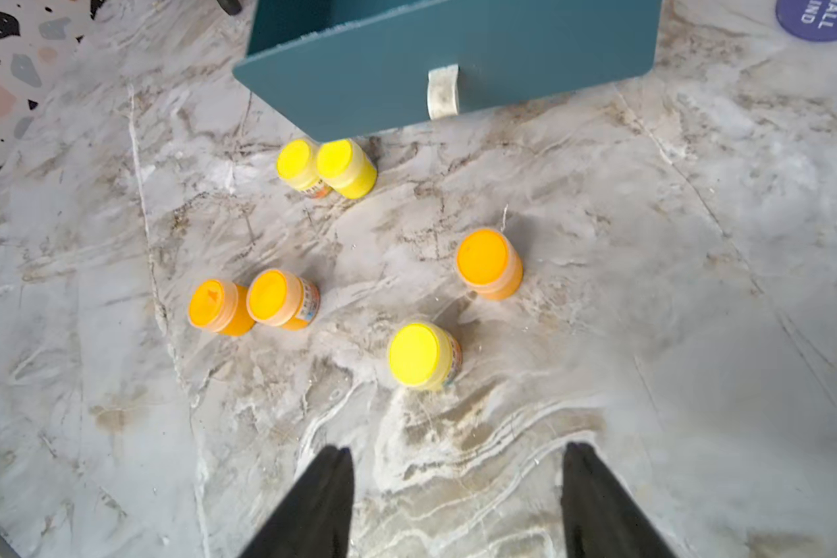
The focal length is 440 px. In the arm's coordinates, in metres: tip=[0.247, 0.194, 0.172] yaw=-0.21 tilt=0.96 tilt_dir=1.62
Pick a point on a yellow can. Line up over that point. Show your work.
Yellow can: pixel (421, 355)
Going straight down, the gripper lands at: (565, 453)
Error right in the picture ~ -0.067 m
Error up in the picture ~ 0.044 m
Picture right, in the arm's axes = (cos(yaw), sin(yaw)) = (cos(-0.21), sin(-0.21)) = (0.978, -0.208)
Picture up, in the arm's axes = (-sin(yaw), cos(yaw)) = (0.208, 0.978)
Move = error right * picture right + error up * picture up = -0.067 * (0.978, -0.208) + 0.044 * (0.208, 0.978) = (-0.056, 0.057) m
Goal = tip + move = (0.247, 0.194) + (-0.056, 0.057) = (0.191, 0.251) m
Length of the move = sqrt((-0.056)**2 + 0.057**2) = 0.080 m
Already lined up (within 0.02 m)? 0.080 >= 0.02, so no
